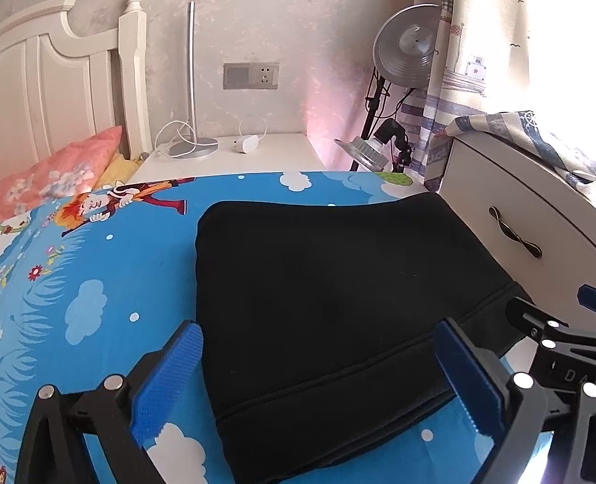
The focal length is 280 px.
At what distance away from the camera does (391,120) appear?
66.0 centimetres

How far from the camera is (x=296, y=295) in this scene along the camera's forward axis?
0.237 meters

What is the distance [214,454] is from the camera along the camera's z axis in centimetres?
17.0

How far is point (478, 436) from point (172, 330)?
12.87 inches

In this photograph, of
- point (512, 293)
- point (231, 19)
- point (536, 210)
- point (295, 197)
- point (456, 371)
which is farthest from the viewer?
point (231, 19)

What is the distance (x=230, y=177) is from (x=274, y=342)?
1.378 ft

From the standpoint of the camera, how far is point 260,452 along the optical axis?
0.138 metres

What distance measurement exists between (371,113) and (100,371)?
0.888 metres

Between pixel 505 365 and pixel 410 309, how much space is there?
16.2 cm

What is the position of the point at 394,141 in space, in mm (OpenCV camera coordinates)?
(261, -278, 712)

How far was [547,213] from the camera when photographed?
273mm

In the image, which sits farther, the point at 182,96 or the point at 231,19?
the point at 182,96

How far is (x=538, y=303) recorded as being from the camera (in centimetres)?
29.1

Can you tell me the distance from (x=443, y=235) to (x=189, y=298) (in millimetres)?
303

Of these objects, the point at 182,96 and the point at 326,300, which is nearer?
the point at 326,300

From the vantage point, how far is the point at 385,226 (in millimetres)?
310

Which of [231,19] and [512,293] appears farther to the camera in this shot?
[231,19]

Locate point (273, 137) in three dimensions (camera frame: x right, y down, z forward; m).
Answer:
(-0.084, -0.338, 0.872)

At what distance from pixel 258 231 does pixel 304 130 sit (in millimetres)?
733

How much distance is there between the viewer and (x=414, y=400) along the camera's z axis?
15.5 centimetres

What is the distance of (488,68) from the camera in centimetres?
44.8

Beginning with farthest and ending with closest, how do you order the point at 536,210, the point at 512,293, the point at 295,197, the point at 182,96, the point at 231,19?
1. the point at 182,96
2. the point at 231,19
3. the point at 295,197
4. the point at 536,210
5. the point at 512,293

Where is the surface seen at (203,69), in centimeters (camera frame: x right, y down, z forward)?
(-30.9, -54.3, 74.1)
